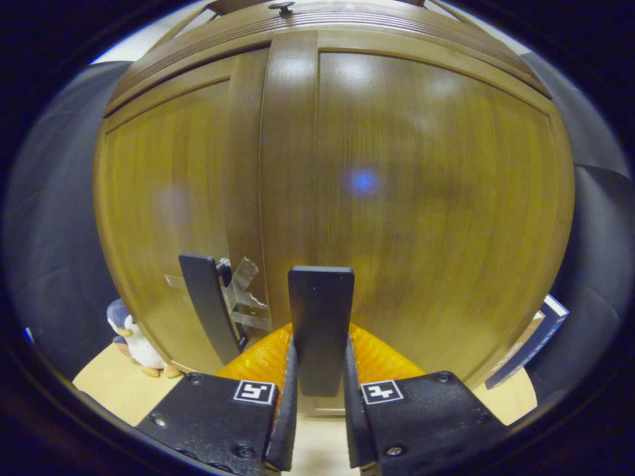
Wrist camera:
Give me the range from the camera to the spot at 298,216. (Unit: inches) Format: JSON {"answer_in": 5.4}
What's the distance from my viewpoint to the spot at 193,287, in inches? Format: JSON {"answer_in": 5.0}
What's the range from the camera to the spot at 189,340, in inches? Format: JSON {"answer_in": 8.6}
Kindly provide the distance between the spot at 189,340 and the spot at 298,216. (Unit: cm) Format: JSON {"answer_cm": 24.9}
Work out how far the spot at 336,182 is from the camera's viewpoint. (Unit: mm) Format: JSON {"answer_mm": 126}
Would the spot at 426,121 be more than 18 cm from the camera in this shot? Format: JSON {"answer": false}
